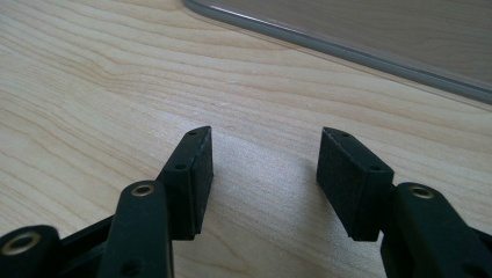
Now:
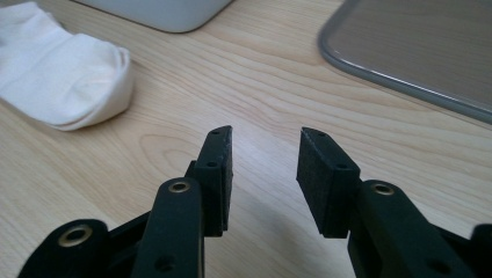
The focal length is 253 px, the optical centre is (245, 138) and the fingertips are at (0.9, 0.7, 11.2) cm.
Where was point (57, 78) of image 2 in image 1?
out of view
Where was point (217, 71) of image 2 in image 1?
[54, 23]
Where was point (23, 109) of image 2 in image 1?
out of view
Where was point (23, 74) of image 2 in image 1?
out of view
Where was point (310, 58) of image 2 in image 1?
[168, 4]
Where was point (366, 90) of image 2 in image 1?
[222, 33]
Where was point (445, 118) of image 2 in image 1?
[298, 56]
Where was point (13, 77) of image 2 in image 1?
out of view
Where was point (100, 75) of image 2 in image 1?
out of view
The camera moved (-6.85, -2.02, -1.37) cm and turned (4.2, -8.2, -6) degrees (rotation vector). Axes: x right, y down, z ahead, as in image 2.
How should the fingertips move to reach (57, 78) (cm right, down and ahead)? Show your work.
Same point in image 1: out of view, so can't triangulate
Estimated depth ≈ 18.8 cm
Right of the camera ≈ -14.1 cm
Down from the camera ≈ -4.6 cm
Offset = (right, down, depth) - fingertips = (-14.1, -4.6, 18.8) - (0.9, 0.7, 11.2) = (-15.0, -5.3, 7.6) cm
Would the fingertips close on that exact spot? no
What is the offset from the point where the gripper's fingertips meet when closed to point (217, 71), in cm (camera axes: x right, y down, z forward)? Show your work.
Same point in image 1: (54, 23)
Lens distortion: small
Without the rotation = (54, 23) rotated by (-4.2, 8.2, 6) degrees = (120, 38)
Shift in x = 120 - 217 = -97 px
Pixels from centre = 120 - 245 = -125 px
Depth = (focal length * move right - pixels from centre * move ahead) / shift = (253 * (-6.85) - (-125) * (-1.37)) / (-97) = (-1733.05 - 171.25) / (-97) = -1904.3 / (-97) = 19.6 cm
Right of the camera = (x - centre x) * depth / focal length = (217 - 245) * 19.6 / 253 = -2.2 cm
Down from the camera = (y - centre y) * depth / focal length = (71 - 138) * 19.6 / 253 = -5.2 cm
Offset = (right, down, depth) - fingertips = (-2.2, -5.2, 19.6) - (0.9, 0.7, 11.2) = (-3.1, -5.9, 8.4) cm
Would the fingertips close on that exact spot? no
